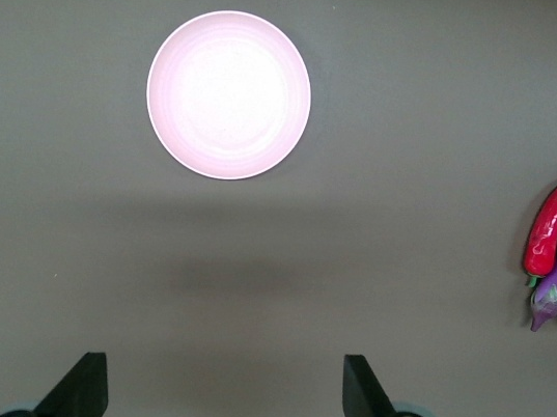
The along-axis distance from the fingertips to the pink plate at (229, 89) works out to 35.3 cm.
